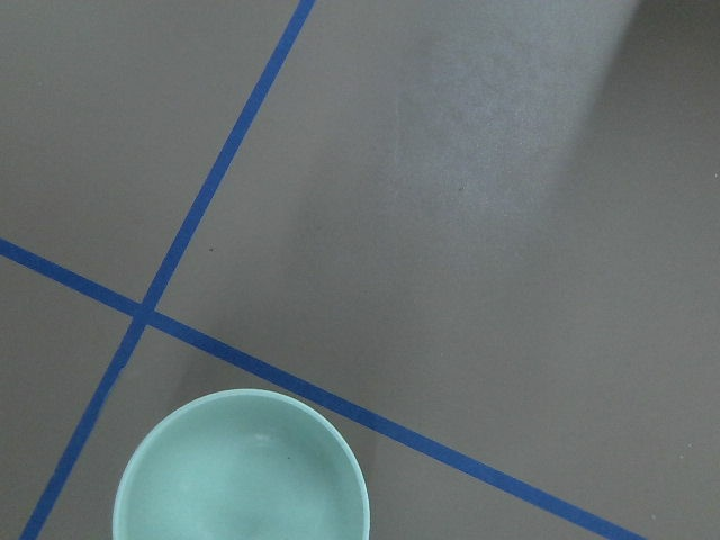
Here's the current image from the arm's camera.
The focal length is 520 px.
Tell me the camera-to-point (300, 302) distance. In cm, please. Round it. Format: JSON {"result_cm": 34}
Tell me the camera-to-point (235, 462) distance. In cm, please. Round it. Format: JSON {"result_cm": 32}
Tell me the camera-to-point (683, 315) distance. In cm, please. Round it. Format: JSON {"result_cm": 34}
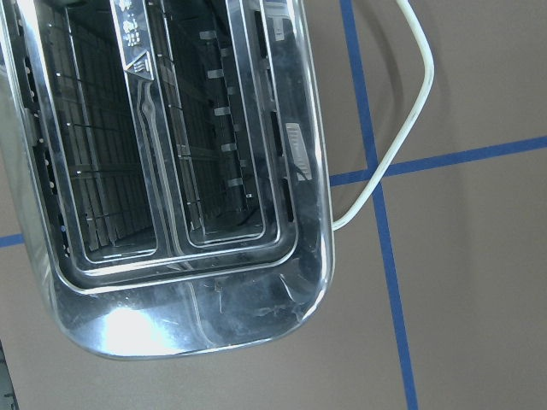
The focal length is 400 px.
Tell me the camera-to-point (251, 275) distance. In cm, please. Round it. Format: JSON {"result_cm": 19}
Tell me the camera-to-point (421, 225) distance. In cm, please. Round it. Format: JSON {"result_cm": 37}
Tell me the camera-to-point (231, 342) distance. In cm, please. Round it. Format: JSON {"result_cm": 20}
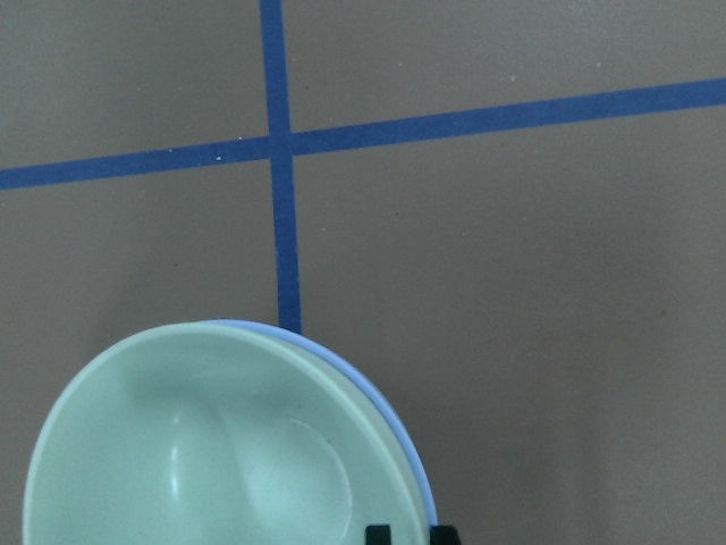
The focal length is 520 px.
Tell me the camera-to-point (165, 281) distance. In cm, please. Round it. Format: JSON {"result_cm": 24}
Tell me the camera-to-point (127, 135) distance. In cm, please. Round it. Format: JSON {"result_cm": 24}
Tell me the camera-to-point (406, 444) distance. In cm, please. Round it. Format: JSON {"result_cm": 20}
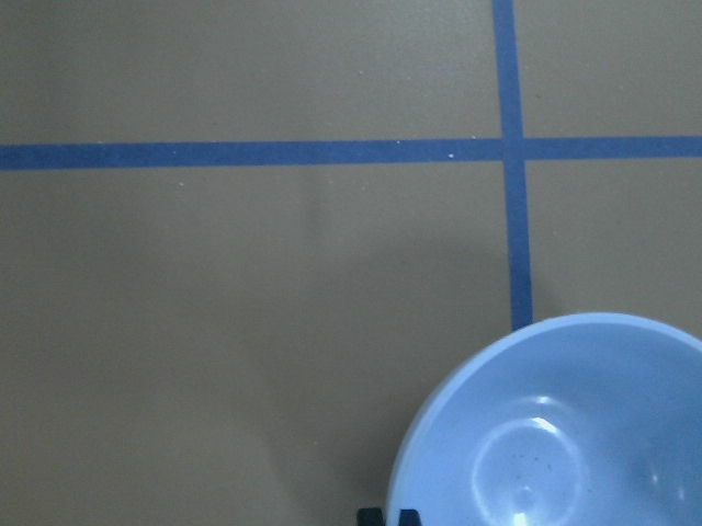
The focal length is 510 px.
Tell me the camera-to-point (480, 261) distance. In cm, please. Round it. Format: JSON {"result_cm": 22}
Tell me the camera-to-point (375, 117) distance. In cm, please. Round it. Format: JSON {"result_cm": 22}
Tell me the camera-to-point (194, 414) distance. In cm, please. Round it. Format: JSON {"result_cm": 20}
